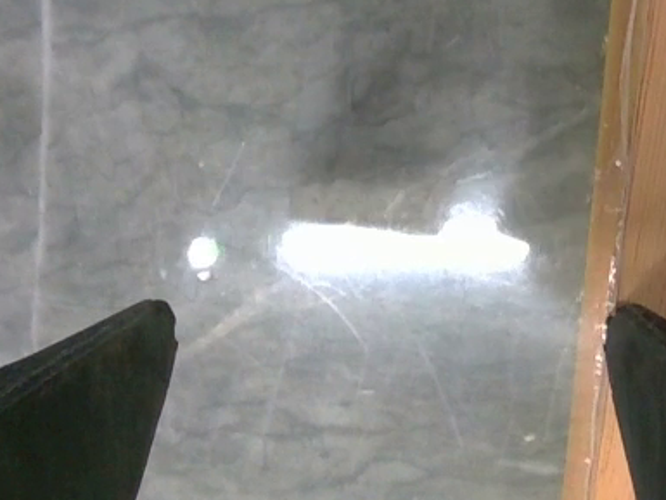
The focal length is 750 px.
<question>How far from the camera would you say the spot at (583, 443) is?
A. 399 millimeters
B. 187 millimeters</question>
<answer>B</answer>
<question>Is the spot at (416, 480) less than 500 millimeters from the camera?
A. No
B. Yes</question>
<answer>B</answer>
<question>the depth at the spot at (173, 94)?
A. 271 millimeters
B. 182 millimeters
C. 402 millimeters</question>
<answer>B</answer>
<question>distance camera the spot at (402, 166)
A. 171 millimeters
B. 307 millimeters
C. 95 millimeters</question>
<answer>A</answer>
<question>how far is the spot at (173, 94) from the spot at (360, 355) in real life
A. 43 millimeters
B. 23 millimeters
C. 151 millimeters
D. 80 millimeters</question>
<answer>D</answer>
